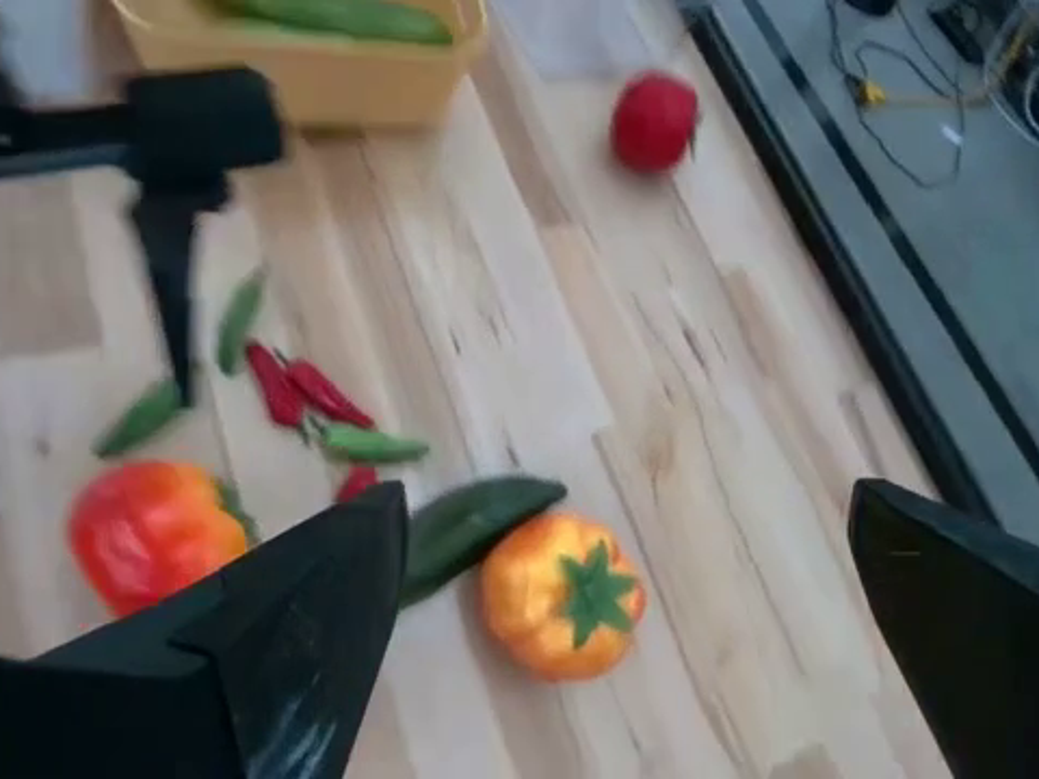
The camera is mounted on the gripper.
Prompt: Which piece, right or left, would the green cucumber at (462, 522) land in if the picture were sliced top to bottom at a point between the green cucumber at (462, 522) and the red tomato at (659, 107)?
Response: Left

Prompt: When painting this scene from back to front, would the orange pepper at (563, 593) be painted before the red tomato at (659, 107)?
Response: No

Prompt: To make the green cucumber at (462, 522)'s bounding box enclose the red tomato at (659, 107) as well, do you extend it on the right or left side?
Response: Right

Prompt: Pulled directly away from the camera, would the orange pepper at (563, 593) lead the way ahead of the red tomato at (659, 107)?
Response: No

